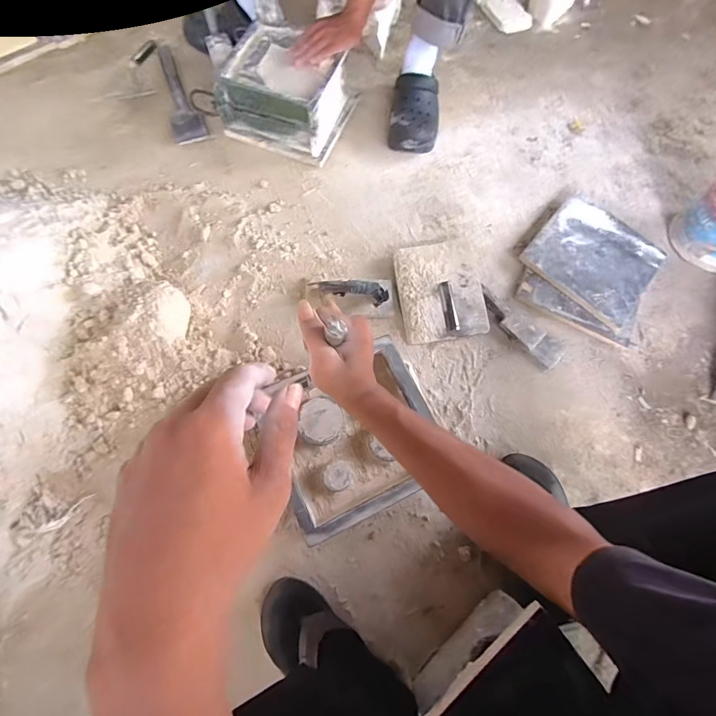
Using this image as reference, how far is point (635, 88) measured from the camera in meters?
1.048

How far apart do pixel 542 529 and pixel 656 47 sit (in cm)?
144.8

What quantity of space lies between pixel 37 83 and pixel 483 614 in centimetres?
150.5

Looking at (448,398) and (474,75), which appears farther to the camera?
(474,75)

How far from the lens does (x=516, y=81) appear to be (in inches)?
39.57

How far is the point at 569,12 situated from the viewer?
3.607 ft

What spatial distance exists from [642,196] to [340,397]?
0.977m

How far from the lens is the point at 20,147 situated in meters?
0.914

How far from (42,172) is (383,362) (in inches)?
35.26

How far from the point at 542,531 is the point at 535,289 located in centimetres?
59.0

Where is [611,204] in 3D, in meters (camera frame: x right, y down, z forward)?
(0.591, -0.357, 0.916)

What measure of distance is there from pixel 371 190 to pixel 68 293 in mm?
644

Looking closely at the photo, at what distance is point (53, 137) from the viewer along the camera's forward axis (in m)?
0.929

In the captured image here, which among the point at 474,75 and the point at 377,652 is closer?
the point at 377,652

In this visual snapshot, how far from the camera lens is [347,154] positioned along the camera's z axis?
89.7 centimetres

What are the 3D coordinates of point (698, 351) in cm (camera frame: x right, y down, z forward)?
(70.8, -1.4, 81.5)

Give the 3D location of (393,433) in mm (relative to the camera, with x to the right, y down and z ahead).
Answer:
(36, 76, 396)

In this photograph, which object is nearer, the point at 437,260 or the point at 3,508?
the point at 3,508

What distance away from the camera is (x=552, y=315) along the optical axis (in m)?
0.807

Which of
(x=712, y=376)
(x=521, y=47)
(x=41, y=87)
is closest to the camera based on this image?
(x=712, y=376)

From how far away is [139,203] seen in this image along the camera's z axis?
867 mm

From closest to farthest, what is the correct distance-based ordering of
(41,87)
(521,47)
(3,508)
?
(3,508) → (41,87) → (521,47)

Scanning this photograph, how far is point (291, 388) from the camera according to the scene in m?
0.231
